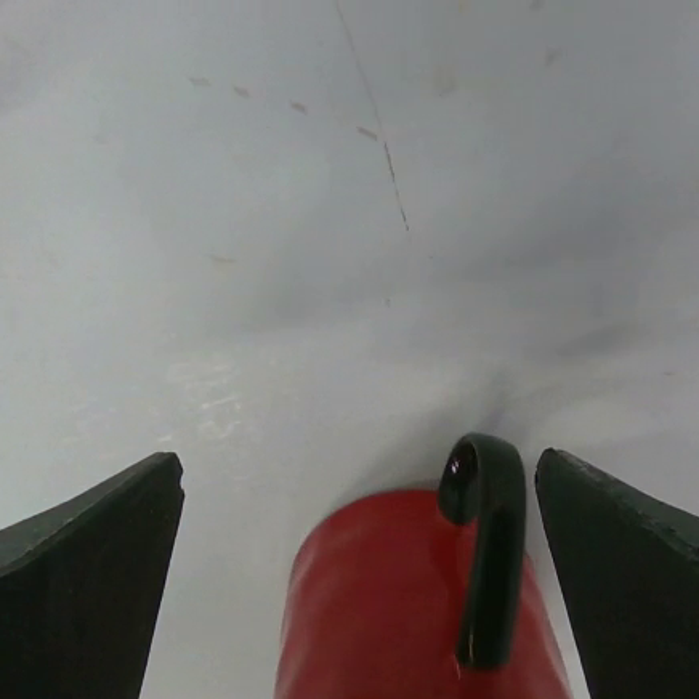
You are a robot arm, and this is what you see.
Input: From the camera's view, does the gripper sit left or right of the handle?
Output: left
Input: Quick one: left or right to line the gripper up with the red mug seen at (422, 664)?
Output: right
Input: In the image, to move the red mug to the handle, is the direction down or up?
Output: up
